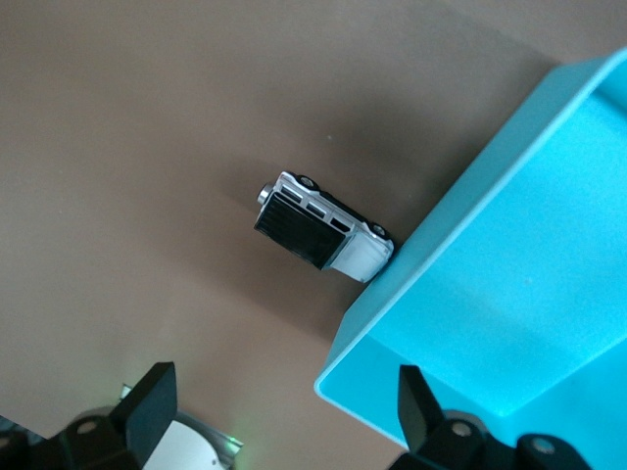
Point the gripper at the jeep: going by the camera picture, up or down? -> Up
